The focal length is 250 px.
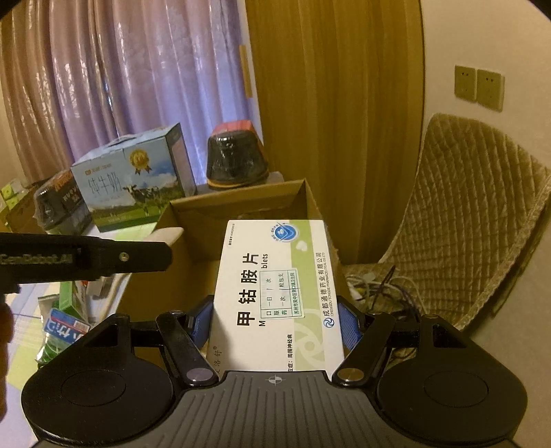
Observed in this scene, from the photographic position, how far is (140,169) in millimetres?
492

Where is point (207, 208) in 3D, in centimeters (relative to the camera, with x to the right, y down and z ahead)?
(-9.9, -4.5, 37.7)

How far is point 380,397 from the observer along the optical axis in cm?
4.7

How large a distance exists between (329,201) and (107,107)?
1.367m

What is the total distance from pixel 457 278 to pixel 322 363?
58.7cm

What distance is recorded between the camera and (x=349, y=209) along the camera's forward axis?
82.2cm

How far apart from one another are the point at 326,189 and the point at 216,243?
462 mm

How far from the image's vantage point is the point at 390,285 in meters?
0.591

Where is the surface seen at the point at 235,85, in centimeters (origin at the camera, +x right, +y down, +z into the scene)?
(-20.8, -82.5, 120.5)

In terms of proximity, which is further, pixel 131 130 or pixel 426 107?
pixel 131 130

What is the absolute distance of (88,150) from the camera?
1279 millimetres

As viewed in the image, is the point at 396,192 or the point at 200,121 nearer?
the point at 396,192

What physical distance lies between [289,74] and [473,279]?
65.8 centimetres

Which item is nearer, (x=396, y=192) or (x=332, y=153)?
(x=332, y=153)

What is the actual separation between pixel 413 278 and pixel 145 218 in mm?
764

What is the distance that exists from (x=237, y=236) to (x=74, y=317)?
360mm

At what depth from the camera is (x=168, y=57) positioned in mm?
1072

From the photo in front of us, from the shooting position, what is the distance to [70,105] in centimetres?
107.5

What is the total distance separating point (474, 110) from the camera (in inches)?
16.66

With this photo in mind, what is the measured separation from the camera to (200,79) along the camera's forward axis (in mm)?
1173

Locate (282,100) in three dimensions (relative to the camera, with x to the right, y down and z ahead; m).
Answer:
(0.023, -0.353, 0.595)

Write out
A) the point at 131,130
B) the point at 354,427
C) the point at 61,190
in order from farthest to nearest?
the point at 131,130, the point at 61,190, the point at 354,427

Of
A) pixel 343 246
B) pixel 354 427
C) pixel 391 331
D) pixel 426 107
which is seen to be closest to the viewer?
pixel 354 427
